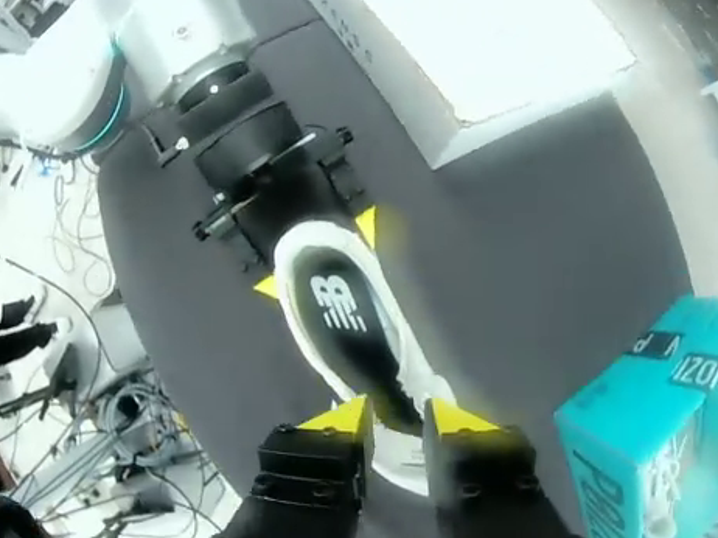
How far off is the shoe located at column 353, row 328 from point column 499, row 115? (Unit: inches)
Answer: They're about 8.5 inches apart.
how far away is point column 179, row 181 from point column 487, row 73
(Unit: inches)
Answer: approx 13.0 inches
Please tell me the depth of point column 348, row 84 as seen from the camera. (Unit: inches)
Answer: Maybe 12.7 inches.
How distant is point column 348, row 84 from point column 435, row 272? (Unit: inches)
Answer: About 8.9 inches apart.
